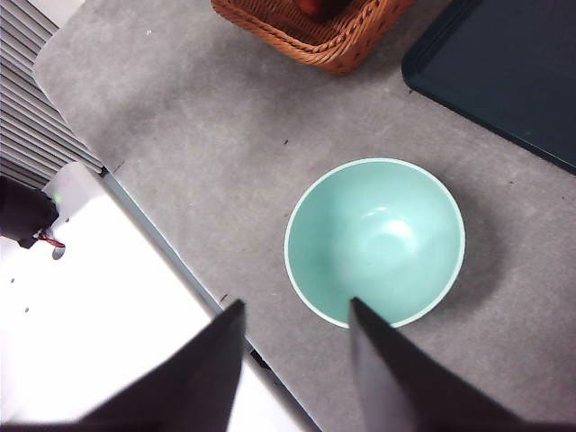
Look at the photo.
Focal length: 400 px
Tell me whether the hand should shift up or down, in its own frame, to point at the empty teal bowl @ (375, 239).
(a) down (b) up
(a)
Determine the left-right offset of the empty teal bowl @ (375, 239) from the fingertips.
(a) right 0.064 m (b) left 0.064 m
(a)
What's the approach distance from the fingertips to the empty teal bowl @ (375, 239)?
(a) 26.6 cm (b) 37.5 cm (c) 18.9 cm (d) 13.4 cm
(c)
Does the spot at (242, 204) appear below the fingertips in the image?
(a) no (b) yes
(a)
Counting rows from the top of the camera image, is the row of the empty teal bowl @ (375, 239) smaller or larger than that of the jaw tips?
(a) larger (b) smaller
(b)
